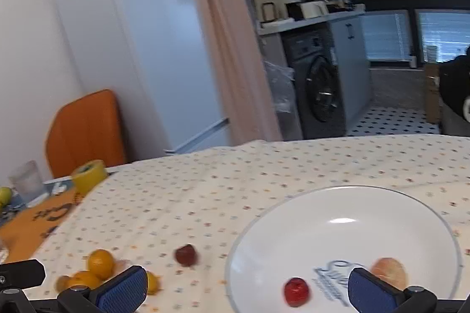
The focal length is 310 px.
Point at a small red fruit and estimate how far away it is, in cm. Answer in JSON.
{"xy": [296, 291], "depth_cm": 26.0}
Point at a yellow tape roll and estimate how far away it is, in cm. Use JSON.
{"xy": [91, 173], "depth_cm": 60.2}
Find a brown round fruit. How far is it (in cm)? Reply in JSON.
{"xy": [185, 255], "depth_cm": 34.6}
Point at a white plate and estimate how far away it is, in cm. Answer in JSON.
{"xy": [320, 234], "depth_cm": 32.4}
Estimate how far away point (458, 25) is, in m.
1.832
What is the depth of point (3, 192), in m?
0.725
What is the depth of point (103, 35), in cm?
100.1
